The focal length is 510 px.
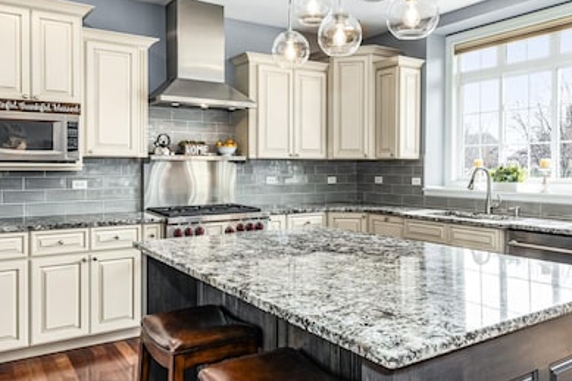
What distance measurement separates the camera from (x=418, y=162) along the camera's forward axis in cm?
507

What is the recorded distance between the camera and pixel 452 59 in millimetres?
5037

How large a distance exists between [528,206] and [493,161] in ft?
2.47

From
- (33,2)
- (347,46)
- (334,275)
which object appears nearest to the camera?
(334,275)

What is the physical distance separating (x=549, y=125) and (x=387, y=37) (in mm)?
1952

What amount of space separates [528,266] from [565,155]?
2.61 metres

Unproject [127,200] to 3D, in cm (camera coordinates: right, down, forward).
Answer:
(-136, 9, 446)

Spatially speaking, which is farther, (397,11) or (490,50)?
(490,50)

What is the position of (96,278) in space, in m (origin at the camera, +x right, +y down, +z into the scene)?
(-1.37, 0.64, 3.77)

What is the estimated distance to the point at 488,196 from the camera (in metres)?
4.19

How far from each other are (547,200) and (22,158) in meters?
3.91

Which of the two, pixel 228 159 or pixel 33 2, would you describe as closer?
pixel 33 2

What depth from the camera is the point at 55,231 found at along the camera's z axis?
3610mm

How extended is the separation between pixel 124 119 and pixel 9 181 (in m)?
0.96

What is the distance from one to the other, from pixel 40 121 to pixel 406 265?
2879 millimetres

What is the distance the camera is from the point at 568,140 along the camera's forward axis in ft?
13.4

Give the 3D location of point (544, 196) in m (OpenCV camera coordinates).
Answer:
(2.07, 0.05, 4.00)

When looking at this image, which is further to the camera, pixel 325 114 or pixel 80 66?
pixel 325 114

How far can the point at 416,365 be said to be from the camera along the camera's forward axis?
118 centimetres

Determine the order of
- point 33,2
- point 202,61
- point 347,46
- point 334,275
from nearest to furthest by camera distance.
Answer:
point 334,275, point 347,46, point 33,2, point 202,61

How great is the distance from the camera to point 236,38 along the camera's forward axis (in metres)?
5.08

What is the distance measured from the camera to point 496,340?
1.34 metres

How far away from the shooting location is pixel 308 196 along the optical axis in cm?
554
